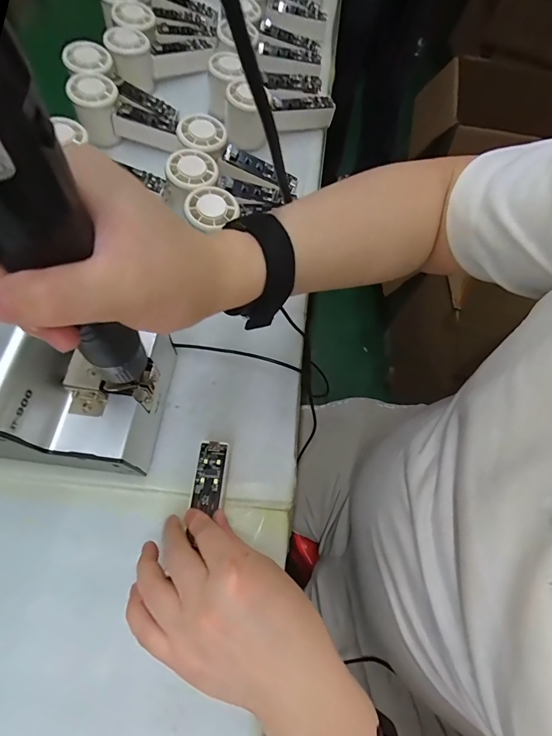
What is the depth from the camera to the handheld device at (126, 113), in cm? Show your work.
Opposite edges: (74, 109), (178, 115)
Physical span across the line of sight ≈ 13.0 cm
Apparent span = sqrt((178 - 74)^2 + (115 - 109)^2) = 104 px
Focal length ≈ 360 px
Distance = focal length * physical span / apparent span = 360 * 13.0 / 104 = 45.0 cm
